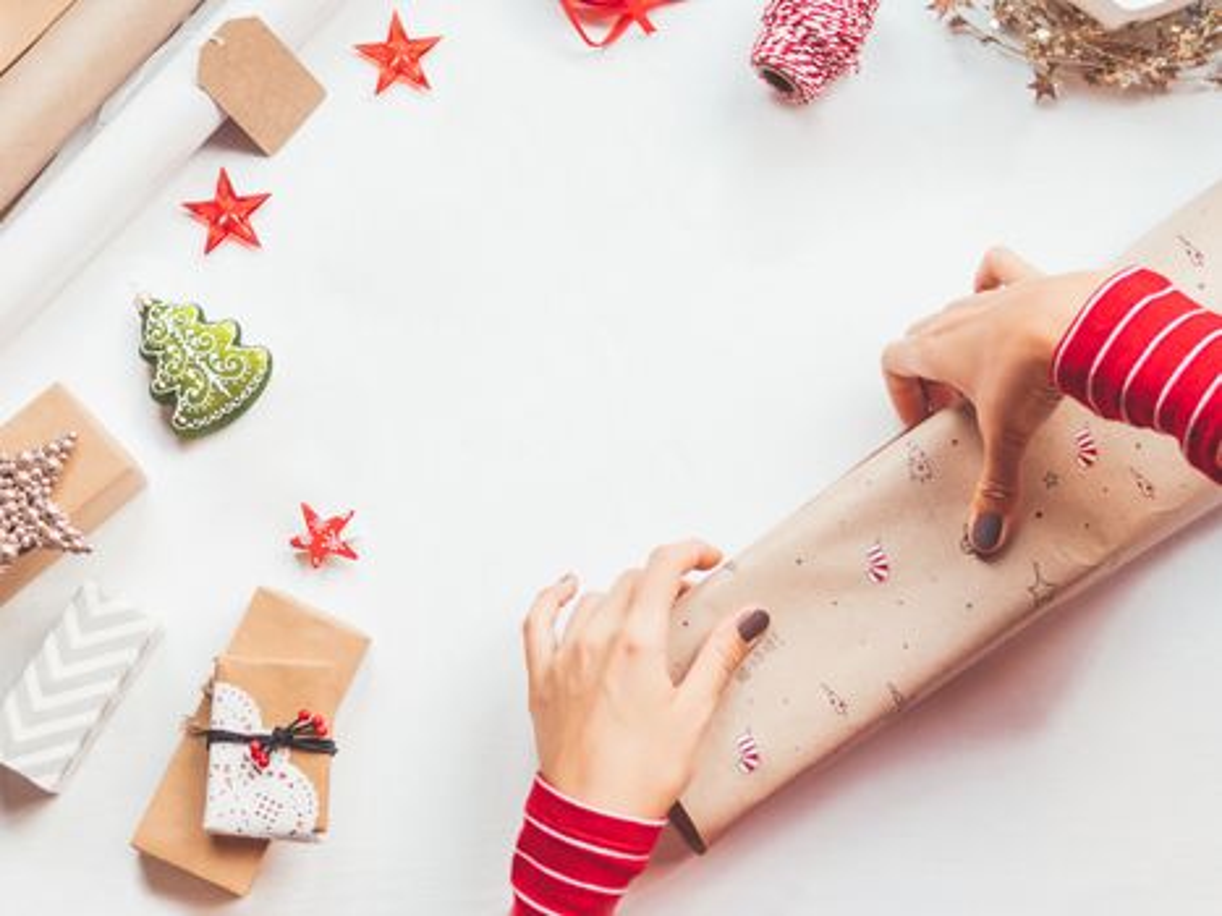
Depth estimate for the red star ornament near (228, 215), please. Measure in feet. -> 4.4
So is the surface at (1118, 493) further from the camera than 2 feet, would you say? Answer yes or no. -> yes
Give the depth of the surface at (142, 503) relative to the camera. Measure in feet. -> 4.3
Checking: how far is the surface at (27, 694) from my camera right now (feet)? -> 4.1
